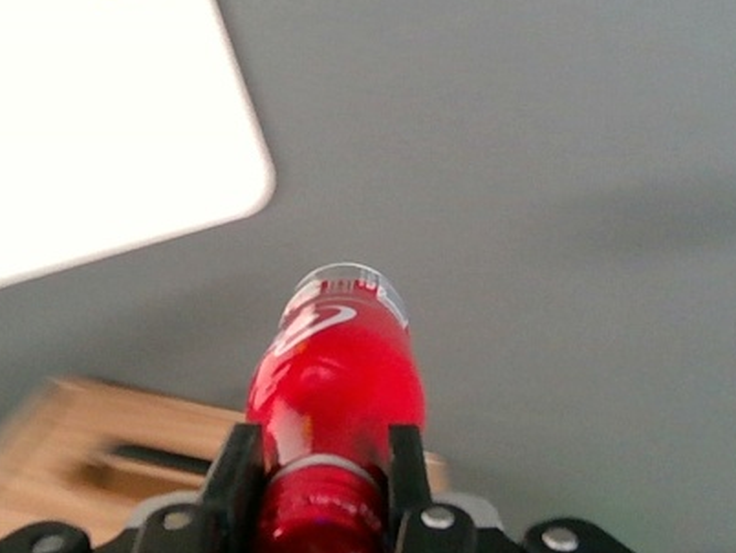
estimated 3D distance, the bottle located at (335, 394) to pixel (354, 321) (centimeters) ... 3
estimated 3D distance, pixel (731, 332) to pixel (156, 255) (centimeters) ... 49
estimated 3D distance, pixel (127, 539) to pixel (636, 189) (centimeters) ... 53
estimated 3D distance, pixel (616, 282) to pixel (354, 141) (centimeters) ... 25
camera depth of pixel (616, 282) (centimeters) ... 59
